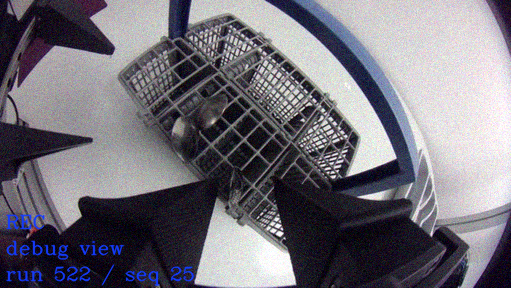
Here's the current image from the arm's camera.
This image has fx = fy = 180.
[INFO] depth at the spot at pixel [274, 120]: 151 millimetres.
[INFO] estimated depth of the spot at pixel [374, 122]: 374 millimetres.
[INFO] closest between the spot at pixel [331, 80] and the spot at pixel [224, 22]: The spot at pixel [224, 22].
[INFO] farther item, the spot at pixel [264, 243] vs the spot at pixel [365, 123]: The spot at pixel [365, 123].
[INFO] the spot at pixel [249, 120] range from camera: 150 millimetres.
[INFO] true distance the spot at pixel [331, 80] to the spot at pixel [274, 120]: 295 millimetres.
